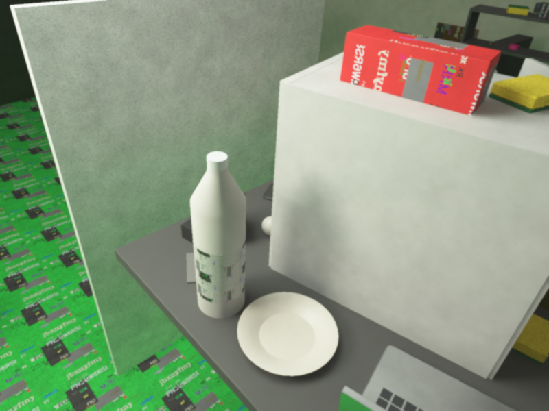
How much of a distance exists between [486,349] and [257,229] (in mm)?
522

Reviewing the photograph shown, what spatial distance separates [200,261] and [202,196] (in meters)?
0.125

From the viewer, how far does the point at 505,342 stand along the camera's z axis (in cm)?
63.6

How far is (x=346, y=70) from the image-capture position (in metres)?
0.653

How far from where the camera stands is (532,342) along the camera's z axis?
2.362ft

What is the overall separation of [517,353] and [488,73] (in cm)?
49.2

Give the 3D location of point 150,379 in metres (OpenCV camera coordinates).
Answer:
(-0.426, 0.598, 1.435)

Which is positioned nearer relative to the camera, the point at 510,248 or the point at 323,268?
the point at 510,248

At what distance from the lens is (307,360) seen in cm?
68.8

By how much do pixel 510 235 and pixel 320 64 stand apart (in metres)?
0.413

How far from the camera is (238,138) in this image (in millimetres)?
1306

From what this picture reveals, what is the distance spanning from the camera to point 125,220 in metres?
1.151

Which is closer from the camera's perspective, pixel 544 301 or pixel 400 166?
pixel 400 166

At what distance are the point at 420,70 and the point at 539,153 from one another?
0.630ft

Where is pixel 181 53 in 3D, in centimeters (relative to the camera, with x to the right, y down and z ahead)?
(-23.1, -37.9, 103.5)

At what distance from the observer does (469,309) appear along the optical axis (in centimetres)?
64.6

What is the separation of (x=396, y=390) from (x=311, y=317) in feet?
0.613

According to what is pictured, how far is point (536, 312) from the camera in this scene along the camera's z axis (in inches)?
32.01

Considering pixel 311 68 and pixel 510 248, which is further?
pixel 311 68

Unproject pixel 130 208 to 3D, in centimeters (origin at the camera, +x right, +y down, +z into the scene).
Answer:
(-39.5, 0.8, 114.6)

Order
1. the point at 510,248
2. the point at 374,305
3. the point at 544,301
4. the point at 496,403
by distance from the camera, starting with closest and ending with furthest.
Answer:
the point at 510,248 → the point at 496,403 → the point at 374,305 → the point at 544,301

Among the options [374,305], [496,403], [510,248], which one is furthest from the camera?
[374,305]

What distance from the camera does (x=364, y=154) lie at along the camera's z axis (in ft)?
2.046
